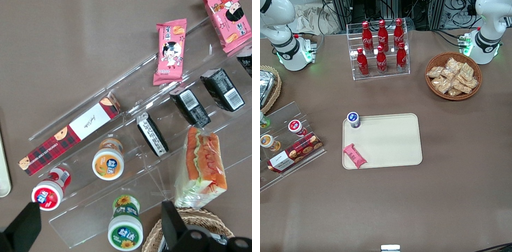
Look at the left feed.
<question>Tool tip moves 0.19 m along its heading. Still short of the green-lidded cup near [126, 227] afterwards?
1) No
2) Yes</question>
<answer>1)</answer>
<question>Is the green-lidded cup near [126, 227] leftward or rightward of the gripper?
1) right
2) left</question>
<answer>1)</answer>
